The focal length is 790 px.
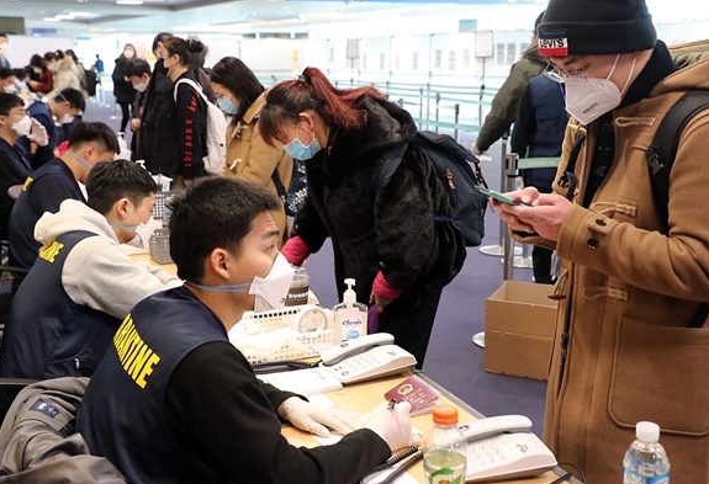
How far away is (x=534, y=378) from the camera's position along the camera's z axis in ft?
14.0

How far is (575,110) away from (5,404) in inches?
68.8

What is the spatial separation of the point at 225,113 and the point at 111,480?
412 cm

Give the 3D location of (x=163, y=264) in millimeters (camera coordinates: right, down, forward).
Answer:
(-847, 98, 3534)

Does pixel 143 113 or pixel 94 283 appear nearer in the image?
pixel 94 283

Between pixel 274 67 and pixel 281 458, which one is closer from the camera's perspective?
pixel 281 458

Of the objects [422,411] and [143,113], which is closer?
[422,411]

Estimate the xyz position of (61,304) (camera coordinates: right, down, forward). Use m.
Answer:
(-0.85, 0.18, 2.30)

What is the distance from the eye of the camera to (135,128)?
6.73 metres

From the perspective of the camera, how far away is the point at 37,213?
3.65 m

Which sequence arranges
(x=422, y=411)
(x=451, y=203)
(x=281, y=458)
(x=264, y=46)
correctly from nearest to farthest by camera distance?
1. (x=281, y=458)
2. (x=422, y=411)
3. (x=451, y=203)
4. (x=264, y=46)

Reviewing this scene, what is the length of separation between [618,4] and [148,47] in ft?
87.8

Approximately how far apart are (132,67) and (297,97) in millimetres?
5596

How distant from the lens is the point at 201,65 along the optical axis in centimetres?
675

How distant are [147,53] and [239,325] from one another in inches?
697

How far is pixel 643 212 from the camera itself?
160 centimetres

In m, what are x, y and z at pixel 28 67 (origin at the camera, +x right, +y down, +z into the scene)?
(-5.36, -2.88, 13.08)

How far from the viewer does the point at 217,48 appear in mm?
16835

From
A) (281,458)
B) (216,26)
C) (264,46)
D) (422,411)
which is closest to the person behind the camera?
(281,458)

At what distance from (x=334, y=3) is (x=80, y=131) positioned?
46.9 ft

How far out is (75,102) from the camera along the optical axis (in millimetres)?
7467

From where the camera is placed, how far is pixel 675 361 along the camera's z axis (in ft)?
5.25

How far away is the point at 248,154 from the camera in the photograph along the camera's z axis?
14.7 feet
